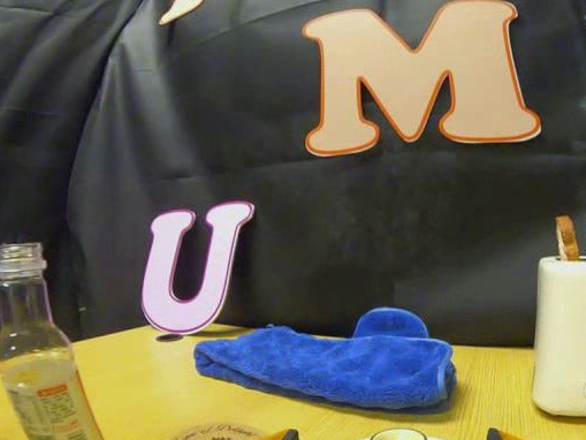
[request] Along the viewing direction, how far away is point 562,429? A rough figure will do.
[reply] Approximately 22 centimeters.
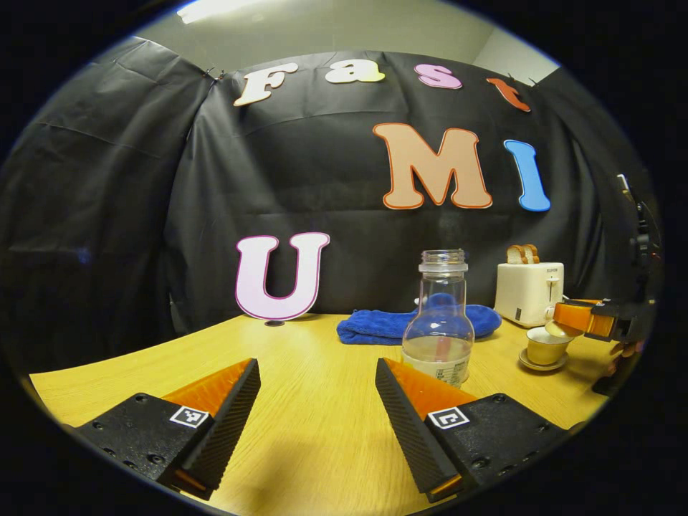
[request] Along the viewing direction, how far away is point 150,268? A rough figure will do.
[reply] Approximately 65 centimeters.
